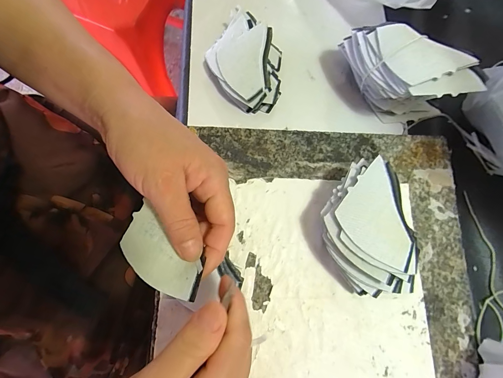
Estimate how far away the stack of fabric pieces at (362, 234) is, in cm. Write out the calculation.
Edge pixels: (361, 158), (401, 293)
True span: about 12.8 cm
Span in pixels = sqrt((401 - 361)^2 + (293 - 158)^2) = 141 px
Focal length: about 280 px
Distance = focal length * true span / span in pixels = 280 * 12.8 / 141 = 25.4 cm
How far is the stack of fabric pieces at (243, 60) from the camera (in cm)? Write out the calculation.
Edge pixels: (246, 10), (246, 113)
True span: about 12.2 cm
Span in pixels = 113 - 10 = 103 px
Distance = focal length * true span / span in pixels = 280 * 12.2 / 103 = 33.2 cm
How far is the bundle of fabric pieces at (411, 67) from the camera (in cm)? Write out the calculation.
Edge pixels: (347, 62), (479, 62)
True span: about 14.4 cm
Span in pixels = 479 - 347 = 132 px
Distance = focal length * true span / span in pixels = 280 * 14.4 / 132 = 30.5 cm
